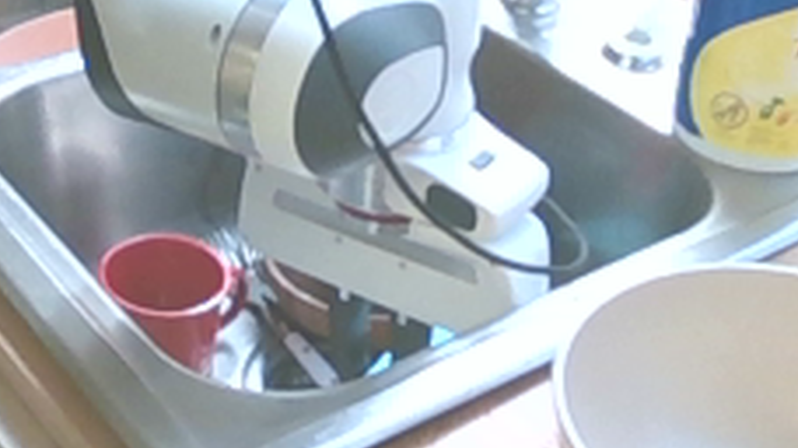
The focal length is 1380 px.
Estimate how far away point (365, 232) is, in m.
0.803
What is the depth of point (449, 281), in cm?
77.5
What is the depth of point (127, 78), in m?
0.692
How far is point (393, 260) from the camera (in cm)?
79.5
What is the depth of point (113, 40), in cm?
68.6
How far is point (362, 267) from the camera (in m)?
0.813
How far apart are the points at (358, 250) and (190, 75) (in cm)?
19.2
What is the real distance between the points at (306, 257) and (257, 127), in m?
0.201
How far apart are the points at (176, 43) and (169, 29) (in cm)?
0.8
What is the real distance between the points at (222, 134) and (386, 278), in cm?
17.6
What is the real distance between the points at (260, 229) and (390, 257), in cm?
9.6
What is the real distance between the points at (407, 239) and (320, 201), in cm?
6.1
